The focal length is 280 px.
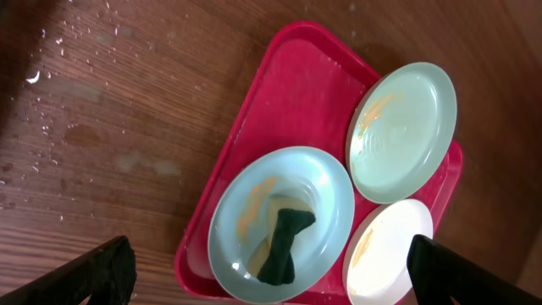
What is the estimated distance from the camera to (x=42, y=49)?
7.54 inches

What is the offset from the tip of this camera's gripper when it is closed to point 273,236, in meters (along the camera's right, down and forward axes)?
(0.002, 0.055, 0.199)

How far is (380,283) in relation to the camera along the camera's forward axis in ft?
1.413

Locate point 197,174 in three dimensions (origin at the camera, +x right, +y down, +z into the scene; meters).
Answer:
(-0.071, 0.020, 0.262)

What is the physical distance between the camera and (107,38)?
0.207m

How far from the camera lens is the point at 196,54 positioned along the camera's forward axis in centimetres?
24.0

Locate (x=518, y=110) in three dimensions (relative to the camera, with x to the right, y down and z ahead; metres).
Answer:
(0.484, -0.085, 0.534)

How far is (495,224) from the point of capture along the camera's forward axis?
592mm

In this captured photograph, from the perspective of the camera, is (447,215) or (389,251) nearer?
(389,251)

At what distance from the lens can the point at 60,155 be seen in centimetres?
20.9

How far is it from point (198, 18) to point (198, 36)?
0.047ft

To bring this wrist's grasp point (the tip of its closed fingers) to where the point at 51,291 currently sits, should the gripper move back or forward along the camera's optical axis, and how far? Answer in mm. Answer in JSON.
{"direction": "back", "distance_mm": 34}

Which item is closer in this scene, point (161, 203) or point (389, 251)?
point (161, 203)

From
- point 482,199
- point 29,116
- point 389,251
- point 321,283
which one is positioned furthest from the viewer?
point 482,199

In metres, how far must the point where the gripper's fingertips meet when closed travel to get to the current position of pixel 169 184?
0.182

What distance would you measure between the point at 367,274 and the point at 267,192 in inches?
9.15

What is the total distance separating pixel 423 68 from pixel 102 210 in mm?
365

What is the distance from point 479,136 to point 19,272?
0.642m

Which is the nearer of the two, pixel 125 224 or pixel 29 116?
pixel 29 116

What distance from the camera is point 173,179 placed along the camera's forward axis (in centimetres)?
25.2

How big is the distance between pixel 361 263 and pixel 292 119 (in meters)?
0.247

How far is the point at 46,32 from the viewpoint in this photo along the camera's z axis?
19.1cm

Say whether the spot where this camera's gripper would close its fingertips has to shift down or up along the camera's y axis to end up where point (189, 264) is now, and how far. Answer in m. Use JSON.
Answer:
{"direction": "down", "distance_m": 0.078}

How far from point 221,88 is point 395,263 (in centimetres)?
38.6

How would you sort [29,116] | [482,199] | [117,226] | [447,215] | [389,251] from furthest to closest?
1. [482,199]
2. [447,215]
3. [389,251]
4. [117,226]
5. [29,116]

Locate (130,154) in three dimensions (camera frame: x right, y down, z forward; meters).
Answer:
(-0.120, 0.001, 0.231)

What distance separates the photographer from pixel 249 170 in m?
0.273
